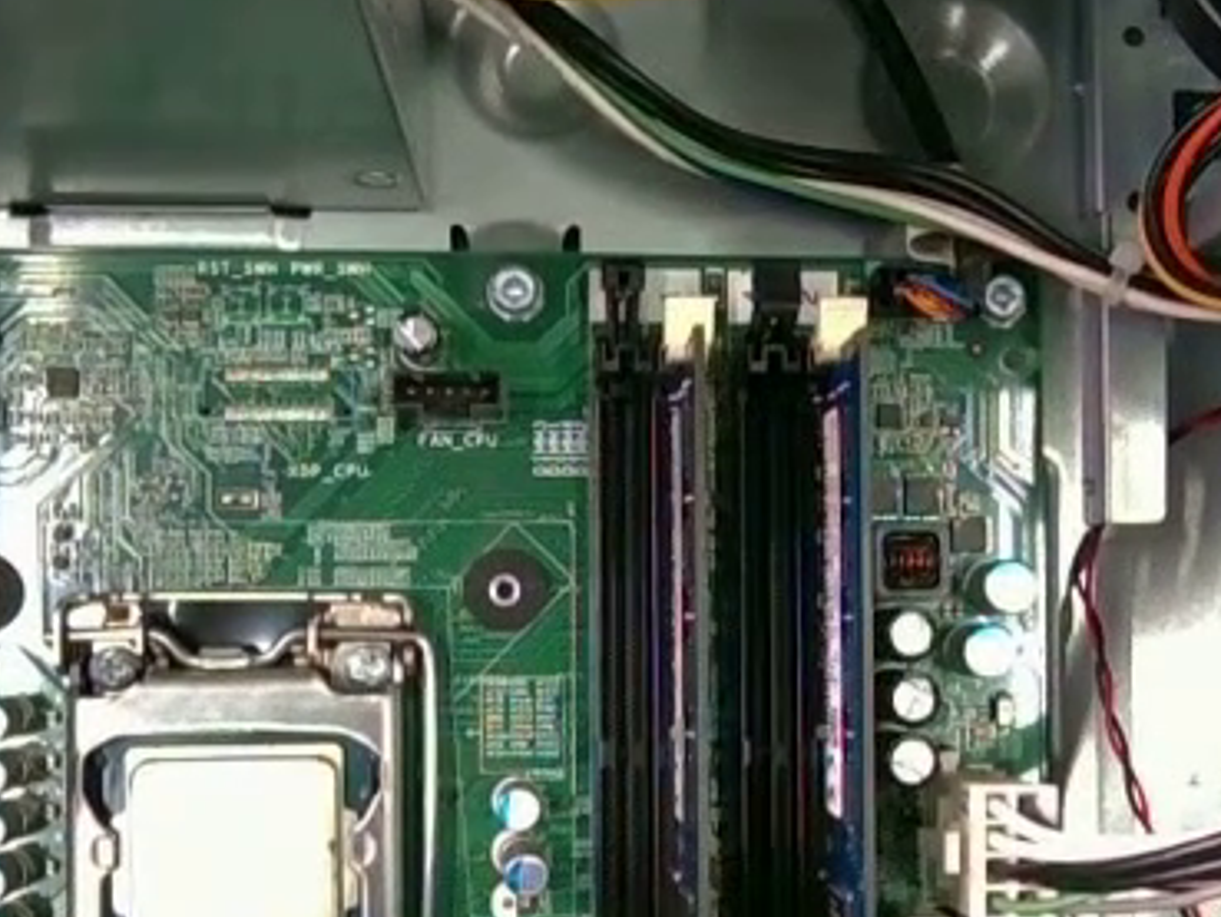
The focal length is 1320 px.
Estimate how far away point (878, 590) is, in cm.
18.7
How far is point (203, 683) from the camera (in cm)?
18.3
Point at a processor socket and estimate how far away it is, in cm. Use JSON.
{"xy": [239, 865], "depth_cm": 18.2}
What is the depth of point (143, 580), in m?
0.188
